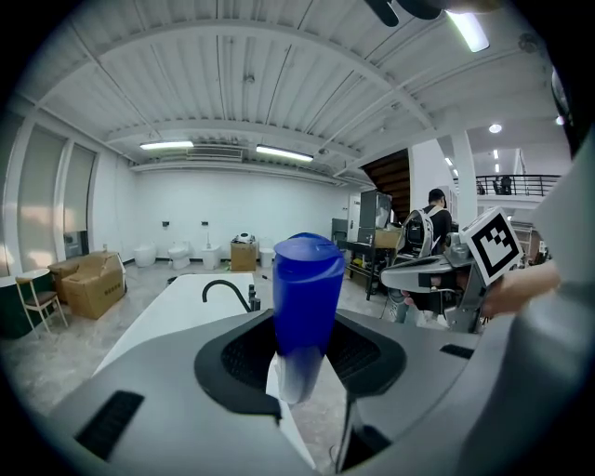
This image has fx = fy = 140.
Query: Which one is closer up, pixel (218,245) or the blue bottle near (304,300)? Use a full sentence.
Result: In the comparison between pixel (218,245) and the blue bottle near (304,300), the closer to the camera is the blue bottle near (304,300).
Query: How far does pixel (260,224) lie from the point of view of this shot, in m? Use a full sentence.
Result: The camera sees pixel (260,224) at a depth of 3.80 m.
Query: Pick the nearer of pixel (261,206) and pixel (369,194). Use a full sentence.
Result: Looking at pixel (261,206) and pixel (369,194), the camera sits closer to pixel (369,194).
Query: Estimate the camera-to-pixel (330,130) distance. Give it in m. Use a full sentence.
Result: The estimated depth of pixel (330,130) from the camera is 2.22 m.
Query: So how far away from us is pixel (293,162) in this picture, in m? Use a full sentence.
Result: Along the camera's viewing axis, pixel (293,162) is 3.64 m out.
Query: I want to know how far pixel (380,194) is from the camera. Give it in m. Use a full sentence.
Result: The camera is separated from pixel (380,194) by 2.79 m.
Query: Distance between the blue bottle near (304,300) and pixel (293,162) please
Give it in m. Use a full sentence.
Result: The real-world distance between the blue bottle near (304,300) and pixel (293,162) is approximately 4.19 m.
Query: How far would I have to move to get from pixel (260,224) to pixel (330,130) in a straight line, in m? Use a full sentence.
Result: The distance of pixel (260,224) from pixel (330,130) is about 2.81 m.
